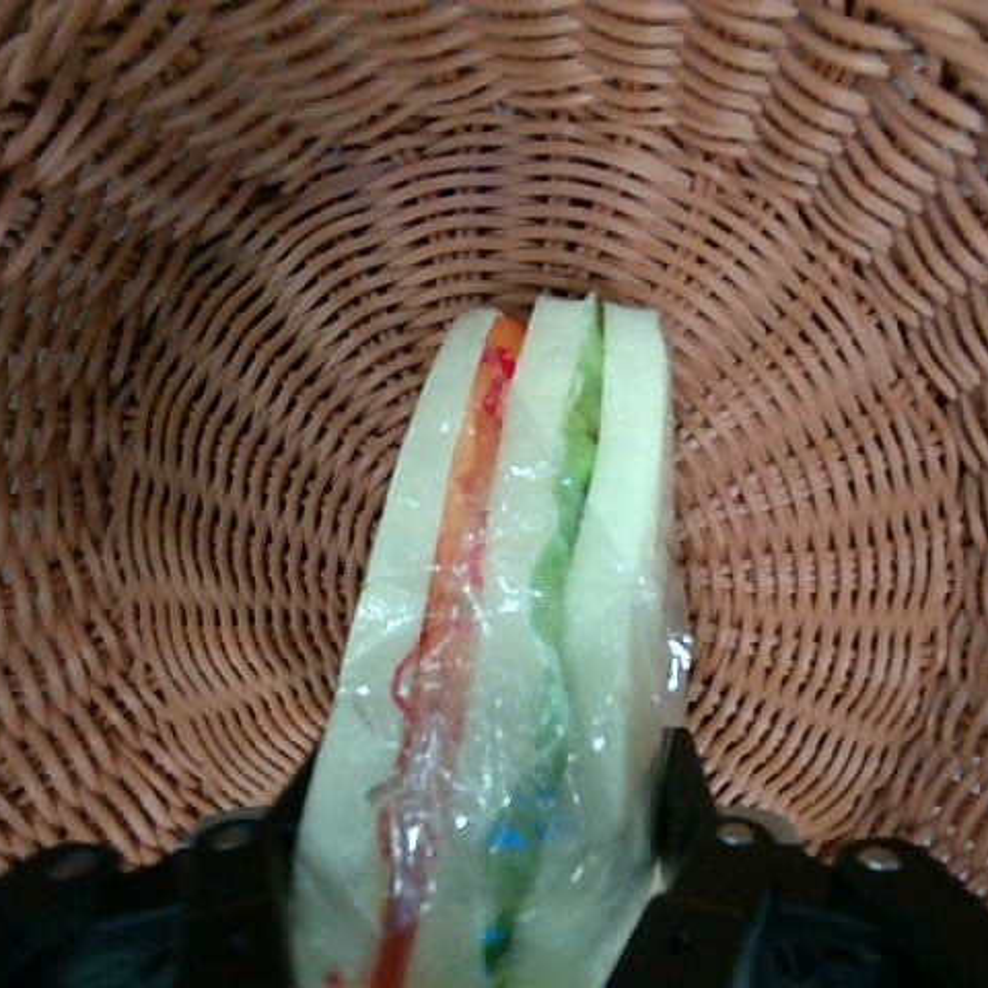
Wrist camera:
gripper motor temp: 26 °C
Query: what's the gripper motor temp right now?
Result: The gripper motor is at 26 °C.
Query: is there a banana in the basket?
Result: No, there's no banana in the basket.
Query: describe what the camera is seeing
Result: A black two-jaw gripper is holding a plastic-wrapped sandwich with orange-red and green fillings over a brown wicker basket.
Query: Across and up/down, how far is the sandwich at (513, 620) from where the TCP is pointing? (Unit: cm) Round it. Answer in JSON. Use signs: + is right and down.
Result: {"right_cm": 0, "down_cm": -4}
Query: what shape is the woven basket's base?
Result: Round
